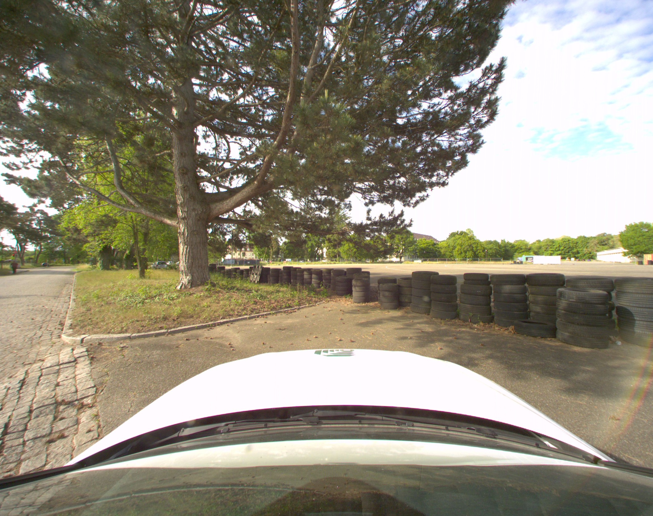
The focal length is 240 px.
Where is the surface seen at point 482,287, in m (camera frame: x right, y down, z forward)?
(3.57, 0.72, 5.76)

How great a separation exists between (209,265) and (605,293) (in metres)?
10.4

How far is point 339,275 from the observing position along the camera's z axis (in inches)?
462

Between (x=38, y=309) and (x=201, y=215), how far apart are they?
611 centimetres

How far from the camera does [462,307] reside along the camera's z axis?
6.08 m

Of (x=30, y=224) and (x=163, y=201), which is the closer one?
(x=163, y=201)

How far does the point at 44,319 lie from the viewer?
22.3ft

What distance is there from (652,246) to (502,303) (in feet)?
357

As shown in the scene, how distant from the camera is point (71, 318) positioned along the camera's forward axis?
21.6 ft

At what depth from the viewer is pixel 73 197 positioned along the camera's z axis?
516 inches

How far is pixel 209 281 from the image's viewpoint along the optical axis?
349 inches

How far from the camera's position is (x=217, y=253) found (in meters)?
16.3

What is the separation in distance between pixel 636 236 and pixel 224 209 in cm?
11395

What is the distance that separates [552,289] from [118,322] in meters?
8.96

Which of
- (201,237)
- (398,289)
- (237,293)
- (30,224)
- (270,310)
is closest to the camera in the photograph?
(270,310)

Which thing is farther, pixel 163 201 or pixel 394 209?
pixel 163 201

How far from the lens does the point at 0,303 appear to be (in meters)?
9.48

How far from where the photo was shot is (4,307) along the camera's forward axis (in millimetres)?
8600

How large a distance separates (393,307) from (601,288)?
4.38 metres

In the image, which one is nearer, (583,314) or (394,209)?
(583,314)

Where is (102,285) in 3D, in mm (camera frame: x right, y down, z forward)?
(-12494, 1559, 13362)

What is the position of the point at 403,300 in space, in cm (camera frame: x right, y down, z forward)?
(228, 135, 764)

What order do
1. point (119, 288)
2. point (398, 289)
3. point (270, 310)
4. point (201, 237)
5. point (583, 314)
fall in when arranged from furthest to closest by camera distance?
point (119, 288) > point (201, 237) > point (398, 289) > point (270, 310) > point (583, 314)
